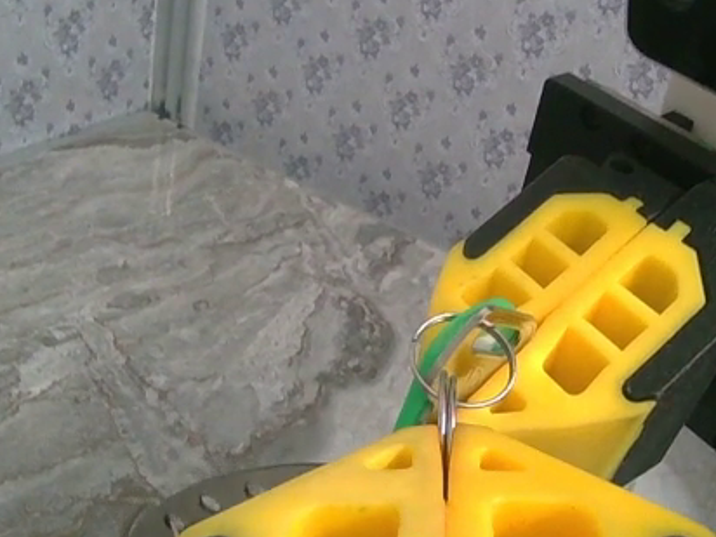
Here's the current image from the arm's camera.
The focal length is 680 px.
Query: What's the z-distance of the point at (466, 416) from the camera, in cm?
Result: About 12.2 cm.
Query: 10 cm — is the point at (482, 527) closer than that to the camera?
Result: Yes.
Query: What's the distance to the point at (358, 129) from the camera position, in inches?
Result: It's roughly 31.5 in from the lens.
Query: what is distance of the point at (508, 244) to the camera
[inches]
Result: It's roughly 5.6 in from the lens.
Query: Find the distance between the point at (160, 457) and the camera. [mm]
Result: Maybe 448 mm.
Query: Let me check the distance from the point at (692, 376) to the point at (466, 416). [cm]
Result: Around 4.5 cm.
